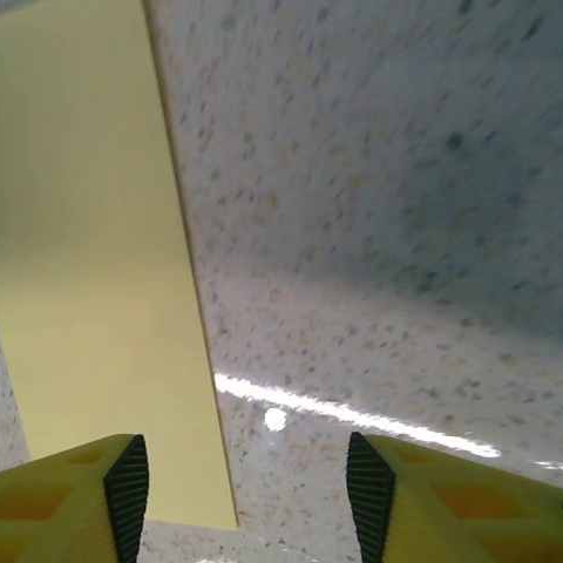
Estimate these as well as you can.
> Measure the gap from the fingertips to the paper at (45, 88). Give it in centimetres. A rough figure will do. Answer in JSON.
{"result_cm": 14}
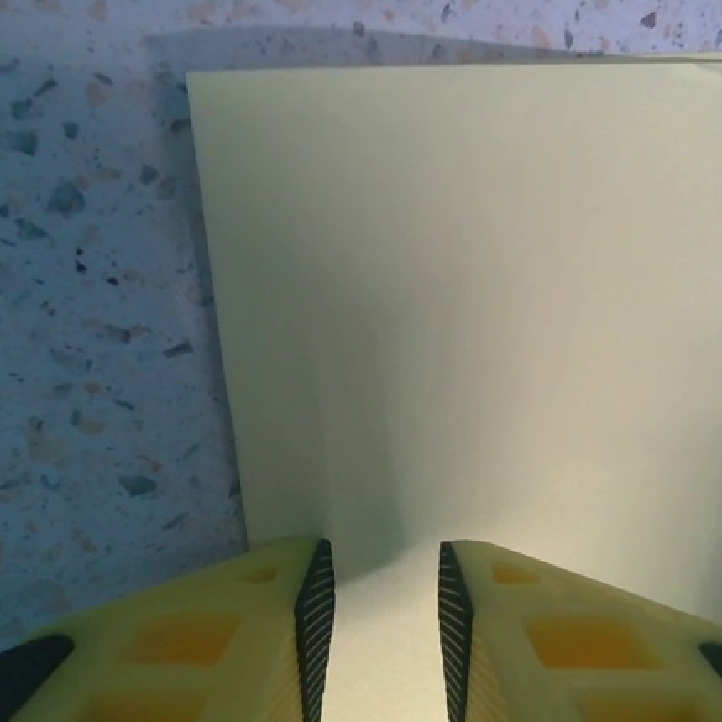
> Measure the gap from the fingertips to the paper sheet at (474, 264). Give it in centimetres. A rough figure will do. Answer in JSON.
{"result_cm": 5}
